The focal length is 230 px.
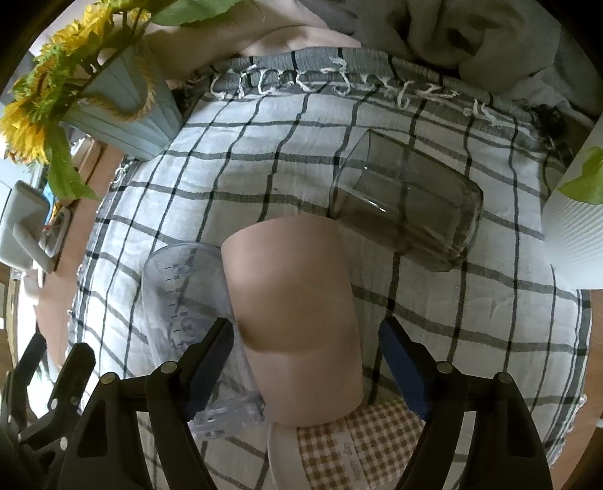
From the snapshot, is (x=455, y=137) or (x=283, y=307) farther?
(x=455, y=137)

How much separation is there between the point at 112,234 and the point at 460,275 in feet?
1.35

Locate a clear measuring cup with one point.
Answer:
[185,313]

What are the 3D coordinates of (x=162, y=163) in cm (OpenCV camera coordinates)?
(-19.7, -12.9, 26.0)

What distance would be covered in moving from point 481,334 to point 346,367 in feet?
0.38

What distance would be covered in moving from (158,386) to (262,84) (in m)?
0.29

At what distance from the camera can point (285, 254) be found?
10.8cm

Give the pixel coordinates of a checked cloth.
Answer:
[263,150]

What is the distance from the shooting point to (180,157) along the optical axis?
25.2cm

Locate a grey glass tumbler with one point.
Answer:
(407, 210)

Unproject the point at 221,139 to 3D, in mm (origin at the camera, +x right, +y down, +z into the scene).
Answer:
(-99, -139, 239)

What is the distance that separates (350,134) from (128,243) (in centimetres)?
29.0

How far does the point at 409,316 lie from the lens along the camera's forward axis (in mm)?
151

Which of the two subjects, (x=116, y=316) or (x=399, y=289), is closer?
(x=399, y=289)

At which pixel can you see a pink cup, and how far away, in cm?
(294,301), 10.8 cm

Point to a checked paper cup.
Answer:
[339,444]

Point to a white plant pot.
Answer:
(573, 241)

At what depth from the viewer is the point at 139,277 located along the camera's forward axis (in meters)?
0.21

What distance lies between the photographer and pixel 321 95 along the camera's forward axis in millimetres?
205

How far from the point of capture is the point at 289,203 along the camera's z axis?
19.5 cm

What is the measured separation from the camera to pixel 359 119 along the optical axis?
0.20 m

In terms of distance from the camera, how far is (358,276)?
0.551 feet
